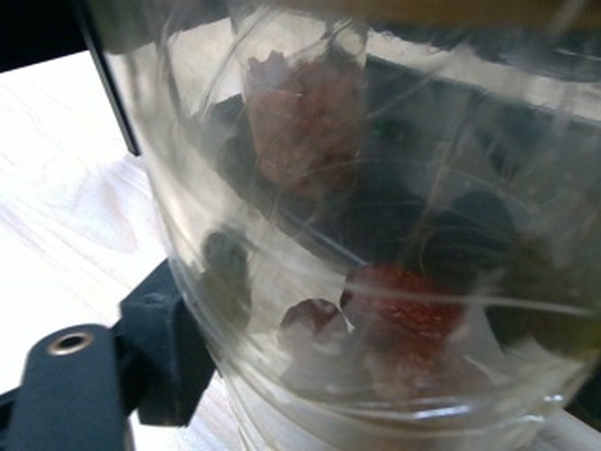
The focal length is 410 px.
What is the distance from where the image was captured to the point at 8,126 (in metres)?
0.32

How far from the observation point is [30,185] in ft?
0.85

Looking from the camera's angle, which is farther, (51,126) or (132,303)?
(51,126)

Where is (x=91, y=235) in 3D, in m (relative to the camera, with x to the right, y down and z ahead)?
(-0.107, 0.005, 0.221)

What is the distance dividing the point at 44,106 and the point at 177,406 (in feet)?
1.14

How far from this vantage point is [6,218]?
0.776 ft

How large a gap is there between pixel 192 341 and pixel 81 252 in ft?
0.54

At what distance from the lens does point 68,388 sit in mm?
56

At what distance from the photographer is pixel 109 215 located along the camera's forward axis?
0.764 feet

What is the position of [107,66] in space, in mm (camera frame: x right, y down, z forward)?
(-108, -90, 240)

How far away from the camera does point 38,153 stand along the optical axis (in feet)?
0.94

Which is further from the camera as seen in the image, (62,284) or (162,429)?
(62,284)

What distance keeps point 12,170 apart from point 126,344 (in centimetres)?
25.7

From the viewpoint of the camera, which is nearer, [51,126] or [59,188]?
[59,188]

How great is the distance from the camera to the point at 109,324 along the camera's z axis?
179 millimetres

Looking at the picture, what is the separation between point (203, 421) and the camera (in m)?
0.14

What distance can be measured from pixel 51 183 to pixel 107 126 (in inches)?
2.74

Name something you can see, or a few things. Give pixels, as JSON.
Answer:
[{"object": "jar", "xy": [412, 188]}]
